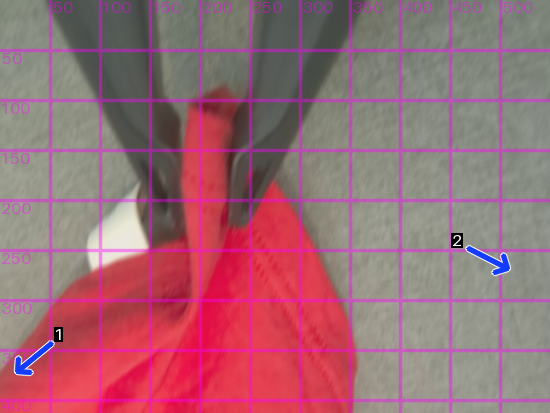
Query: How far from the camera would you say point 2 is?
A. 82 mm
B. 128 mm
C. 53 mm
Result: B
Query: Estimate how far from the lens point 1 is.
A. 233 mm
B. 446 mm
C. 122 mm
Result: C
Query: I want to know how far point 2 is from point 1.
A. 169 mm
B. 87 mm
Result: A
